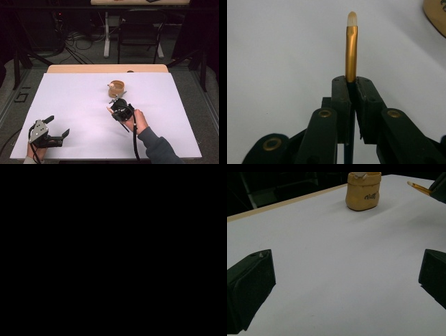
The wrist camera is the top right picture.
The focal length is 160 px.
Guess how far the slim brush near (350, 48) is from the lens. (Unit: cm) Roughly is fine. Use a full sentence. The slim brush near (350, 48) has a depth from the camera of 8 centimetres.
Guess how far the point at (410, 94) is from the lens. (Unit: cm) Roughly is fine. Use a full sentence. The point at (410, 94) has a depth from the camera of 17 centimetres.
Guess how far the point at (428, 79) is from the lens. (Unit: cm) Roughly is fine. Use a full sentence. The point at (428, 79) has a depth from the camera of 18 centimetres.
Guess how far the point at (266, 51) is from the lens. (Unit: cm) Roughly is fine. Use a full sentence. The point at (266, 51) has a depth from the camera of 19 centimetres.
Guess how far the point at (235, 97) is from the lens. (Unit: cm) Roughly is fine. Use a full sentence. The point at (235, 97) has a depth from the camera of 18 centimetres.
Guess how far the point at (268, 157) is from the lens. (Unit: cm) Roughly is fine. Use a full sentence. The point at (268, 157) has a depth from the camera of 5 centimetres.
